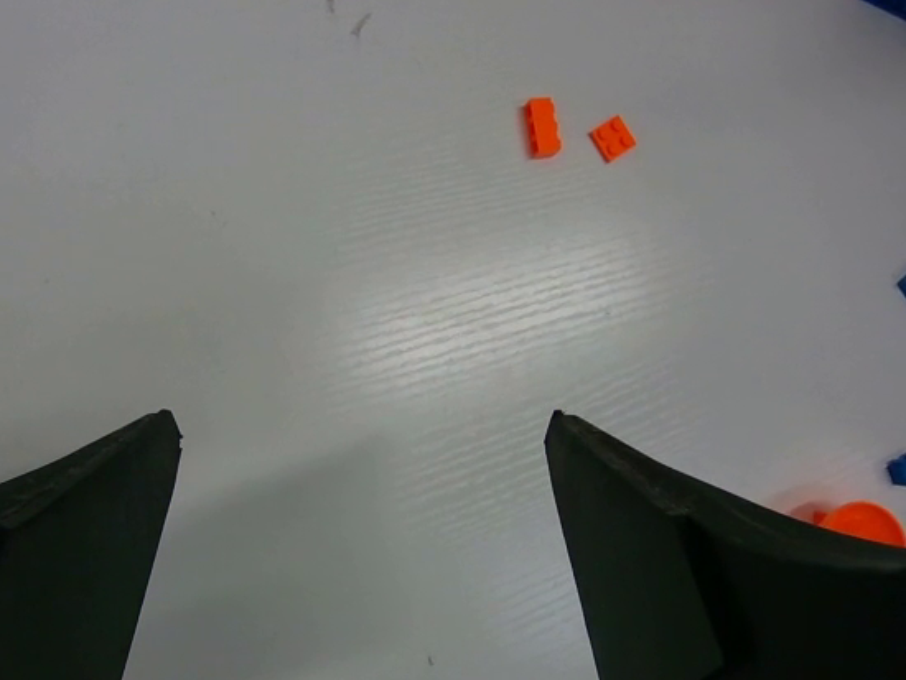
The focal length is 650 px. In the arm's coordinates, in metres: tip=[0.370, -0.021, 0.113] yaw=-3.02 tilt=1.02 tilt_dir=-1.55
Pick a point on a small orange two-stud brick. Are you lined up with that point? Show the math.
Small orange two-stud brick: pixel (542, 127)
Where the gripper would land if lowered vertically: (328, 436)
Error right in the picture ≈ 0.089 m
Error up in the picture ≈ 0.130 m
Picture right, in the arm's axes = (cos(yaw), sin(yaw)) = (cos(-3.02), sin(-3.02)) = (-0.993, -0.121)
Picture up, in the arm's axes = (-sin(yaw), cos(yaw)) = (0.121, -0.993)
Move = error right × picture right + error up × picture up = 0.089 × (-0.993, -0.121) + 0.130 × (0.121, -0.993) = (-0.073, -0.140) m
Target = tip + move = (0.370, -0.021) + (-0.073, -0.140) = (0.297, -0.161) m
Distance to move = √((-0.073)² + (-0.140)²) = 0.158 m
Lined up (within 0.02 m)? 0.158 ≥ 0.02, so no
